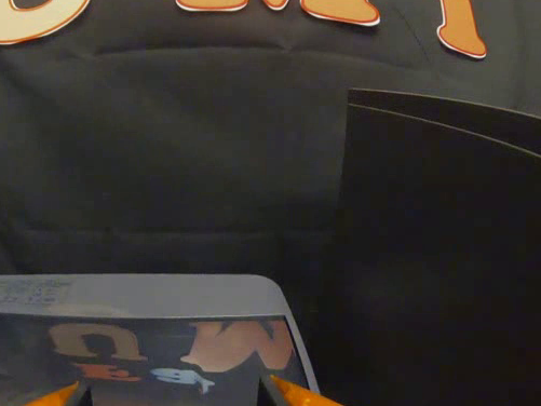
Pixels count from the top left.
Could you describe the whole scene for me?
A dark, slightly creased backdrop fills most of the view, with parts of orange, white-edged shapes along the top. A silver-bordered glossy panel showing reflections sits at the lower left, and a plain black panel stands on the right. Orange tips poke in at the bottom edge.
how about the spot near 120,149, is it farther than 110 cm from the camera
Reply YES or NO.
NO
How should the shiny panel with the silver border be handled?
Gently, by its edges
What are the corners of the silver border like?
The visible one is rounded
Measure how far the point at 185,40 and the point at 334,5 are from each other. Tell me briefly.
Around 29.5 cm.
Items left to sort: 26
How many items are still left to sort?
26 items
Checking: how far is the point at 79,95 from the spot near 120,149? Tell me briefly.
I'd say 14.3 cm.
